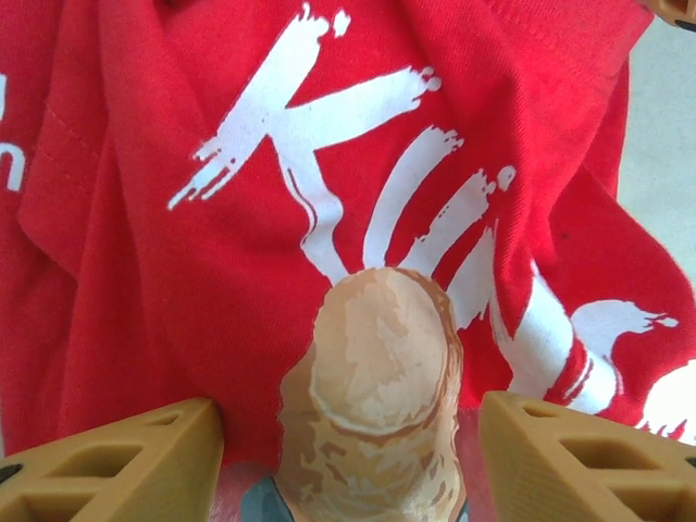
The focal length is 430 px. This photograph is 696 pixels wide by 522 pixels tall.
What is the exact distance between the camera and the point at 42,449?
0.069m

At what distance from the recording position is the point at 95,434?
0.074 m

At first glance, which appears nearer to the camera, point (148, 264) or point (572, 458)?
point (572, 458)

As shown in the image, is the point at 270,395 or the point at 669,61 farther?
the point at 669,61

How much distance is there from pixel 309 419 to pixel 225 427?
20mm

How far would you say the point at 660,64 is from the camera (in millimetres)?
240

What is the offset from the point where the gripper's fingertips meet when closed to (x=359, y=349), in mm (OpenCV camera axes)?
(3, -15, -4)

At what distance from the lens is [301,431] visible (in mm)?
90

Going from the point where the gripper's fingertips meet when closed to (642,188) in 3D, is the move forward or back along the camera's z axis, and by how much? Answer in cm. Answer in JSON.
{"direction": "forward", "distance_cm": 14.5}

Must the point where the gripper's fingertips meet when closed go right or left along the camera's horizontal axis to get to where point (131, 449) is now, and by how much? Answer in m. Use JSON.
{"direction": "left", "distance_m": 0.037}

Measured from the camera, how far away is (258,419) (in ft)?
0.299

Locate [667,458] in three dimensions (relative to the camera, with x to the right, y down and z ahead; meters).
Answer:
(0.048, 0.030, 0.063)

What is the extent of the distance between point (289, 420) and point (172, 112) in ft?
0.225

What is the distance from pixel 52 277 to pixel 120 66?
0.166 ft

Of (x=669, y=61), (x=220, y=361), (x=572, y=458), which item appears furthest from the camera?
(x=669, y=61)

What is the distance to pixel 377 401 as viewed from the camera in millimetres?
89

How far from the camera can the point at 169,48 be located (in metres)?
0.087

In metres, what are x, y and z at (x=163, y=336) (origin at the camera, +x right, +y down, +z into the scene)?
(-0.039, 0.017, 0.091)

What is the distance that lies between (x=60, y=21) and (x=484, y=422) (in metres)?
0.126

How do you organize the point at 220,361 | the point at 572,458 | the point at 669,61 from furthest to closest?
1. the point at 669,61
2. the point at 220,361
3. the point at 572,458

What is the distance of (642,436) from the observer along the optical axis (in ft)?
0.227

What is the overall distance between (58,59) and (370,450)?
107mm

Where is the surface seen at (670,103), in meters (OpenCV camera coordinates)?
(0.194, -0.092, 0.249)

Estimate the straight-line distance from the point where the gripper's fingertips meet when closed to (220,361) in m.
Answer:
0.030

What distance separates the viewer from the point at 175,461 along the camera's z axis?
71 millimetres

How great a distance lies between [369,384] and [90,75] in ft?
0.299

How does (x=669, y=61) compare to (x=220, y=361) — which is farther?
(x=669, y=61)
